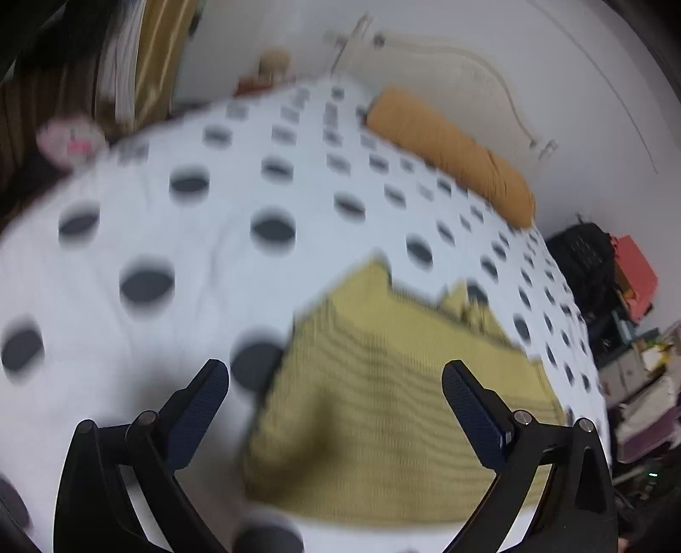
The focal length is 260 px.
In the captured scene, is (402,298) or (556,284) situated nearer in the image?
(402,298)

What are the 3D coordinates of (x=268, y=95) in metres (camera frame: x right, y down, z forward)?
(-0.240, -0.691, 0.754)

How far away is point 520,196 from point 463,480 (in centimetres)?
111.3

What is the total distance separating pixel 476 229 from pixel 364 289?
21.46 inches

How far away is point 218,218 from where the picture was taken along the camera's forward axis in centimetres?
30.6

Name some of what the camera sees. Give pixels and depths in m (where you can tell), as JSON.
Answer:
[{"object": "white headboard", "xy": [460, 64]}, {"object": "orange bolster pillow", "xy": [451, 149], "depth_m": 0.837}]

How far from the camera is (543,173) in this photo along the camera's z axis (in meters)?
1.330

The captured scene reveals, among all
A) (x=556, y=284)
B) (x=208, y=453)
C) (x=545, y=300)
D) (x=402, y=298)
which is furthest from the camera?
(x=556, y=284)

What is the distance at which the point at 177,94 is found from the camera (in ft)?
4.098

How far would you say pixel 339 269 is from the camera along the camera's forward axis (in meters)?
0.337

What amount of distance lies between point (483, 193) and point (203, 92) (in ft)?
6.013

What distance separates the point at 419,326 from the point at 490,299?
0.830ft

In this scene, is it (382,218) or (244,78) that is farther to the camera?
(244,78)

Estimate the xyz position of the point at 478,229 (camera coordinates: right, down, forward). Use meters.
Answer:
(0.429, -0.165, 0.685)

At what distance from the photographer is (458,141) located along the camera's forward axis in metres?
0.852

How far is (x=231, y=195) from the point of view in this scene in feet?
1.127

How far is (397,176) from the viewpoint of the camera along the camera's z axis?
661 mm

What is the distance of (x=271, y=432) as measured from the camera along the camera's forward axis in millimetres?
178
